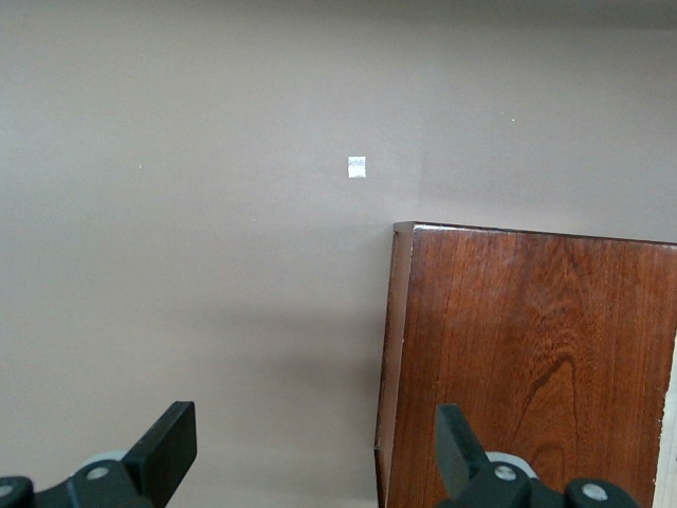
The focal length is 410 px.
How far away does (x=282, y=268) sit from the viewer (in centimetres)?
59.6

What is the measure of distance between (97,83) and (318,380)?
0.535m

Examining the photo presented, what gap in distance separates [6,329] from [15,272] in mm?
89

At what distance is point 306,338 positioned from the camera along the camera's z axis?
60.2 cm

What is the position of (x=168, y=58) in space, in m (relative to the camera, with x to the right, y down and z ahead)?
(-0.245, -0.283, 0.576)

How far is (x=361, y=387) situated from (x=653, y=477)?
345 mm

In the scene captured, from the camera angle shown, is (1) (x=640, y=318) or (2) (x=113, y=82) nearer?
(1) (x=640, y=318)

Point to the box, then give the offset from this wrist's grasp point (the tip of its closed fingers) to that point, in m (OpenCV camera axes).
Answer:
[540, 360], offset (0.199, 0.034, 0.223)

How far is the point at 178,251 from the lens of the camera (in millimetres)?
598

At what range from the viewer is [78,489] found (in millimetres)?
102

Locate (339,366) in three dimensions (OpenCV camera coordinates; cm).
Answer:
(-0.4, 15.9, 60.3)

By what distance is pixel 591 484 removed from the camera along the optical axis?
0.095 meters

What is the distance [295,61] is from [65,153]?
36.1 centimetres

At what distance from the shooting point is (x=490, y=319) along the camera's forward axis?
0.385 m

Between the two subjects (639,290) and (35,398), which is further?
(35,398)

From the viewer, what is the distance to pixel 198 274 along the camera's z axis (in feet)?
1.967

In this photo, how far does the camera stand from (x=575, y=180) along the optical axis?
578 mm

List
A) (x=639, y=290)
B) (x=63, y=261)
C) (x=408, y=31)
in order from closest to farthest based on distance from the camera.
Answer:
1. (x=639, y=290)
2. (x=408, y=31)
3. (x=63, y=261)
